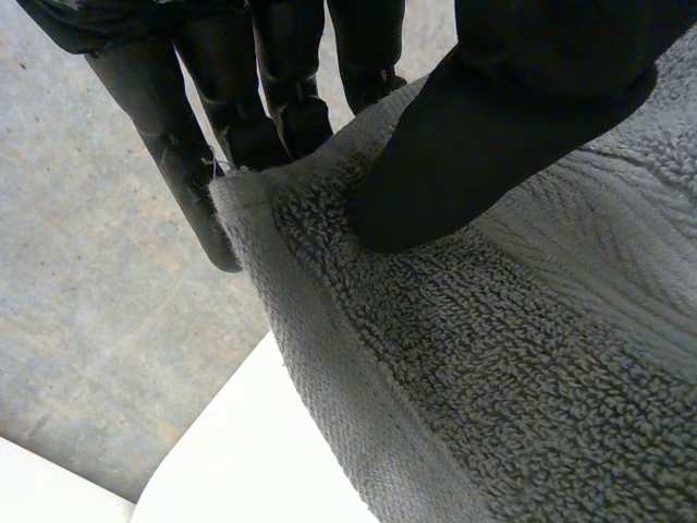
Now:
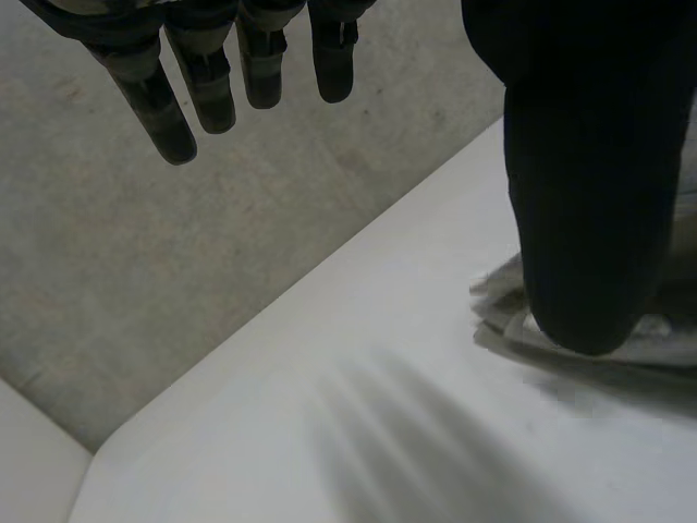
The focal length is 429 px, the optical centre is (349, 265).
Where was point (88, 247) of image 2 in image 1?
[68, 247]
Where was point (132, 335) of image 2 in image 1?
[149, 348]
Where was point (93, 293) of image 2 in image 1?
[88, 305]
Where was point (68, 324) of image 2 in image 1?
[66, 349]
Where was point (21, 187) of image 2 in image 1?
out of view
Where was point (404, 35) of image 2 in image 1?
out of view
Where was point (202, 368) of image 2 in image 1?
[244, 374]
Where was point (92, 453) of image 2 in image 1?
[133, 502]
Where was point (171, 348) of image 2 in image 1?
[201, 355]
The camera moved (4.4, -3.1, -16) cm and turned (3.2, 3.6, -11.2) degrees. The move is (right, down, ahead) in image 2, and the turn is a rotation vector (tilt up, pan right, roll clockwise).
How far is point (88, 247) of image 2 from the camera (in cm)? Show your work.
Match in image 1: (68, 247)
Lens distortion: small
Corrected for the turn = (68, 247) rotated by (-3.2, -3.6, 11.2) degrees = (36, 211)
Parallax in x = 36 − 88 = -52 px
Pixels from centre = 36 − 349 = -313 px
Depth = (focal length × move right − pixels from centre × move ahead) ÷ parallax = (429 × 4.4 − (-313) × (-16)) ÷ (-52) = (1887.6 − 5008) ÷ (-52) = -3120.4 ÷ (-52) = 60.0 cm
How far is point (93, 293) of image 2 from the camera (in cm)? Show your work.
Match in image 1: (88, 305)
Lens distortion: small
Corrected for the turn = (88, 305) rotated by (-3.2, -3.6, 11.2) degrees = (43, 275)
Parallax in x = 43 − 93 = -50 px
Pixels from centre = 43 − 349 = -306 px
Depth = (focal length × move right − pixels from centre × move ahead) ÷ parallax = (429 × 4.4 − (-306) × (-16)) ÷ (-50) = (1887.6 − 4896) ÷ (-50) = -3008.4 ÷ (-50) = 60.2 cm
